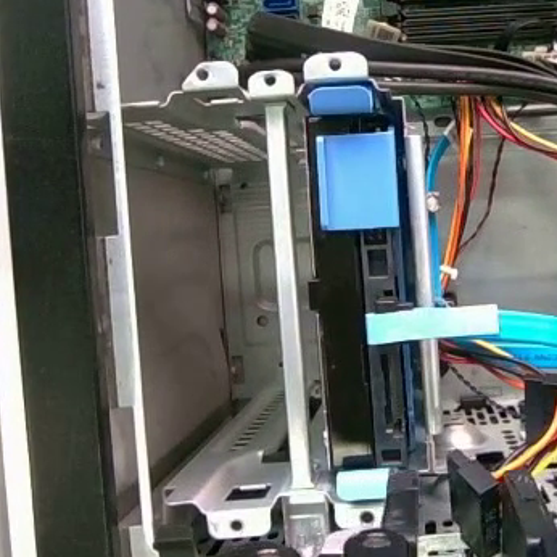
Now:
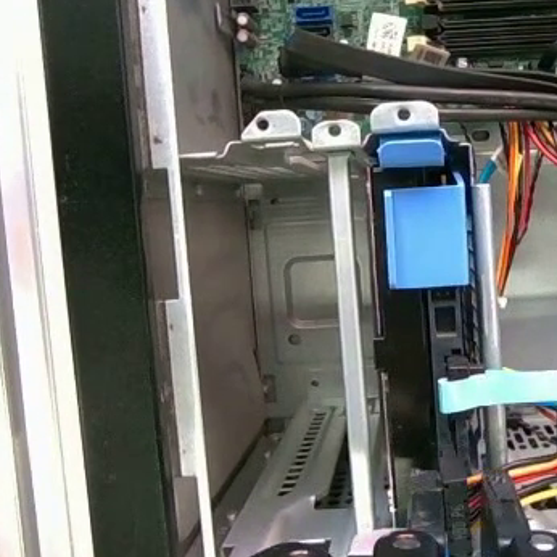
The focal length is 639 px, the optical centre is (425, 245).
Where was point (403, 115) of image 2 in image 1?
[334, 65]
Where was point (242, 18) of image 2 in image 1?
[211, 8]
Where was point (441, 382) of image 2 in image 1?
[370, 316]
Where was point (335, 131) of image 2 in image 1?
[271, 81]
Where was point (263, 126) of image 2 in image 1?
[202, 76]
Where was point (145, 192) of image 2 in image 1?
[89, 136]
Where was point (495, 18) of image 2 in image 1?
[454, 7]
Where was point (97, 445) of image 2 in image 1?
[35, 372]
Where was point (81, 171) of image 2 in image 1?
[26, 111]
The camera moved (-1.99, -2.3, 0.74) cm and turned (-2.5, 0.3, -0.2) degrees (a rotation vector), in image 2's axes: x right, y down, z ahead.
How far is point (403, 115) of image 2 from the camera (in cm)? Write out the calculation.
Same point in image 1: (334, 65)
Lens distortion: small
Without the rotation = (334, 65) rotated by (2.5, -0.3, 0.2) degrees = (330, 34)
Shift in y = 34 − 115 = -81 px
Pixels from centre = 34 − 245 = -211 px
Depth = (focal length × move down − pixels from centre × move ahead) / shift = (639 × (-2.3) − (-211) × 0.74) / (-81) = (-1469.7 − (-156.14)) / (-81) = -1313.56 / (-81) = 16.2 cm
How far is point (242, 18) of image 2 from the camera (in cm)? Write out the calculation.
Same point in image 1: (211, 8)
Lens distortion: small
Without the rotation = (211, 8) rotated by (2.5, -0.3, 0.2) degrees = (204, -25)
Shift in y = -25 − 18 = -43 px
Pixels from centre = -25 − 245 = -270 px
Depth = (focal length × move down − pixels from centre × move ahead) / shift = (639 × (-2.3) − (-270) × 0.74) / (-43) = (-1469.7 − (-199.8)) / (-43) = -1269.9 / (-43) = 29.5 cm
